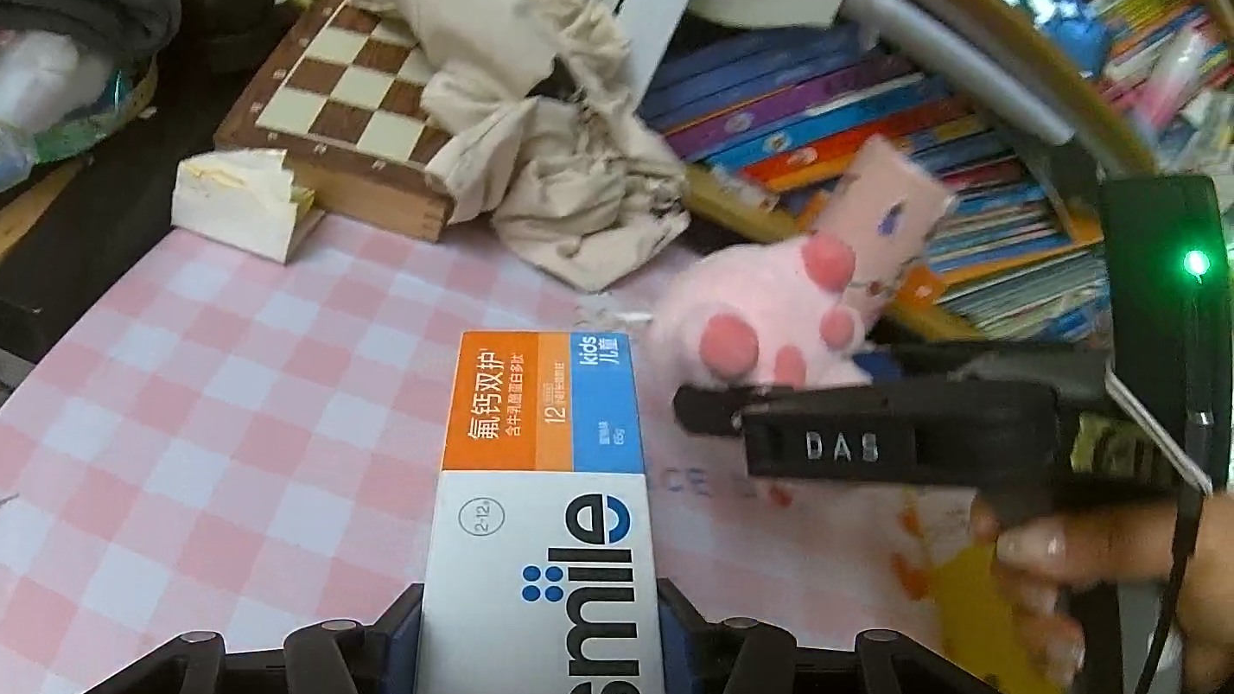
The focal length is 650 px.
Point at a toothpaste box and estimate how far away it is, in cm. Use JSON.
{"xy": [540, 656], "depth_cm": 12.7}
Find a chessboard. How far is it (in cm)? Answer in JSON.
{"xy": [338, 94], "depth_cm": 32.8}
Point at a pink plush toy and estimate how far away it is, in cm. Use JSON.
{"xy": [751, 312], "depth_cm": 21.4}
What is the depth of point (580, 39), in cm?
37.5
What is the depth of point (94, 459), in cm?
20.3
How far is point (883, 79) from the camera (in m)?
0.443
